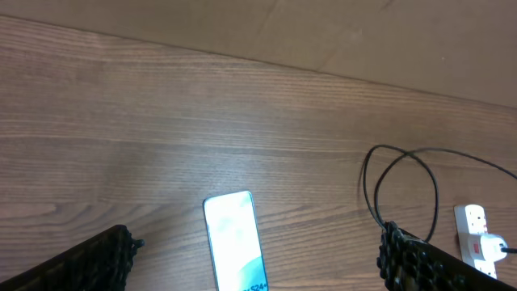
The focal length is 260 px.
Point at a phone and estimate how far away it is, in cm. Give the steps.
Position in the image: (239, 267)
Endpoints: (210, 248), (258, 240)
Size in the image = sqrt((258 - 210)**2 + (248 - 240)**2) = 49 px
Actual size ~ 7.3 cm
Depth = focal length * actual size / size in the image = 260 * 7.3 / 49 = 38.7 cm
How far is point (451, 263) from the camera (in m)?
0.07
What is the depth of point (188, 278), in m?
0.37
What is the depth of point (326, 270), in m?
0.44
